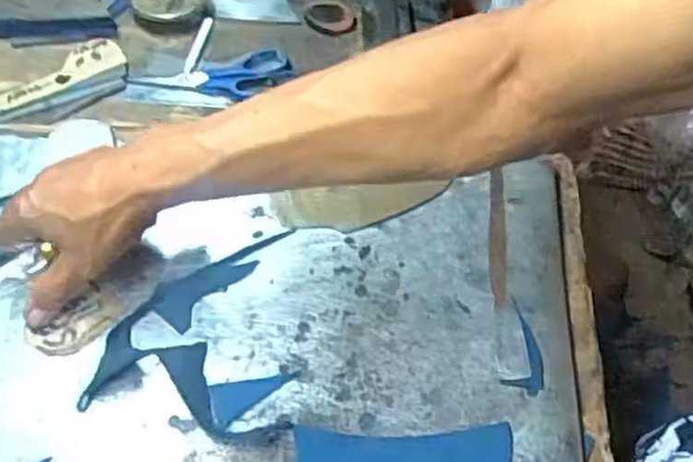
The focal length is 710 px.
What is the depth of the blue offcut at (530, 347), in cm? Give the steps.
Edge pixels: (514, 302), (502, 384)
Actual size parallel to the image plane ~ 5.6 cm
Apparent size = sqrt((514 - 502)**2 + (384 - 302)**2) = 83 px
Distance = focal length * actual size / apparent size = 710 * 5.6 / 83 = 47.9 cm
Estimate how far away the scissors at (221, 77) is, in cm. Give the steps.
Edge pixels: (128, 99), (293, 65)
Actual size parallel to the image plane ~ 16.0 cm
Apparent size = sqrt((293 - 128)**2 + (99 - 65)**2) = 168 px
Distance = focal length * actual size / apparent size = 710 * 16.0 / 168 = 67.6 cm
